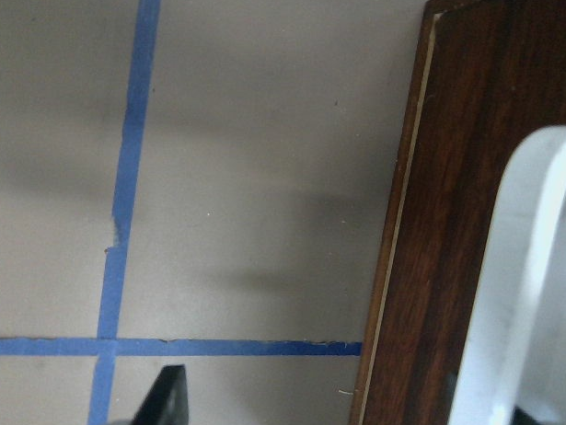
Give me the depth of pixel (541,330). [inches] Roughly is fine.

6 inches

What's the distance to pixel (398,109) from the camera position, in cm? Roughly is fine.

27 centimeters

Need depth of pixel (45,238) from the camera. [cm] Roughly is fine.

21 centimeters

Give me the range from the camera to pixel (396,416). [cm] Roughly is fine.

25 centimeters

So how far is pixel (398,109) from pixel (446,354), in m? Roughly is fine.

0.15 meters

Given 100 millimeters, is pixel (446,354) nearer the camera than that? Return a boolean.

false

